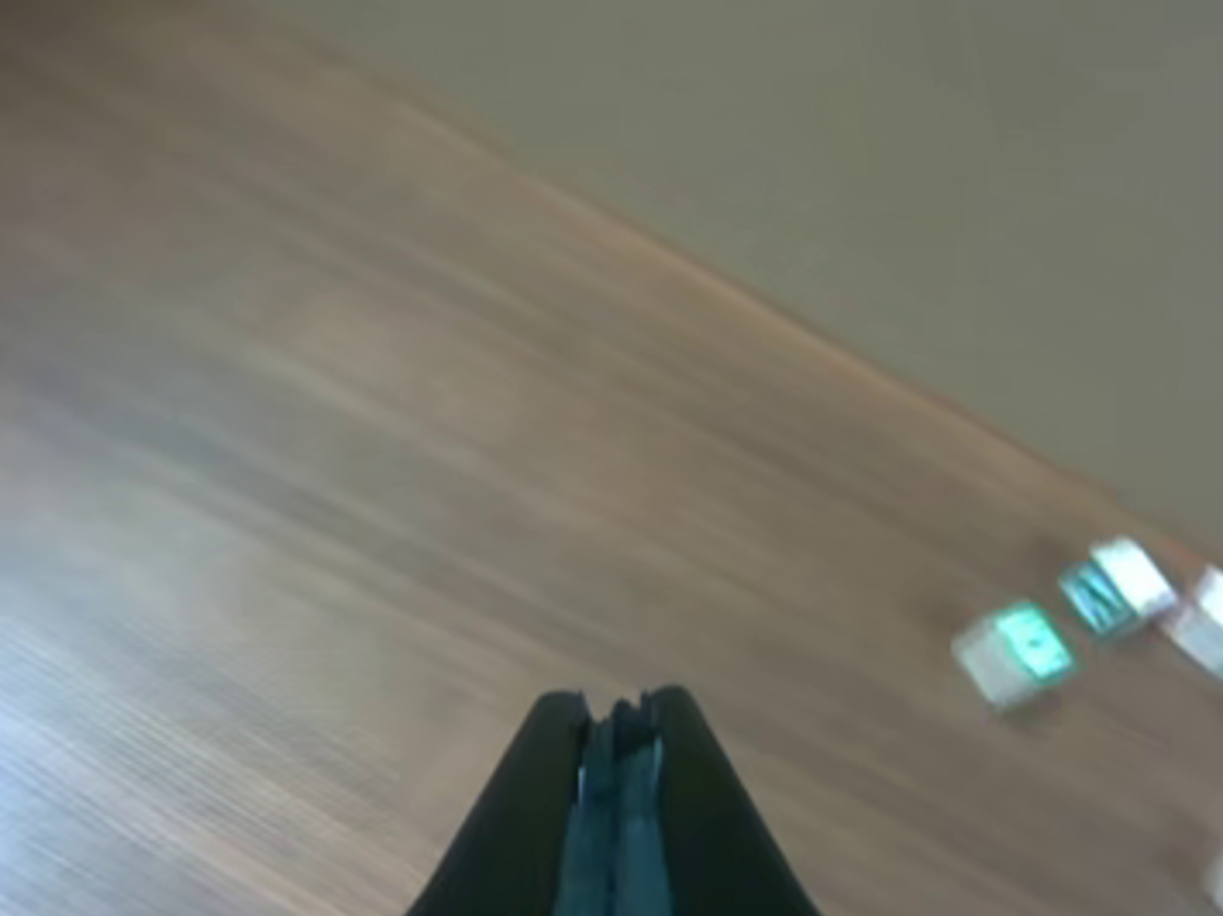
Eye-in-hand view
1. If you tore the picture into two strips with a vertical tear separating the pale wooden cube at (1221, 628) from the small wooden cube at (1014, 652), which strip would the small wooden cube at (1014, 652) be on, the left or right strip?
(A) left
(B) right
A
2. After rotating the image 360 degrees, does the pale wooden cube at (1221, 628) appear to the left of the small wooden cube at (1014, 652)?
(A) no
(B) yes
A
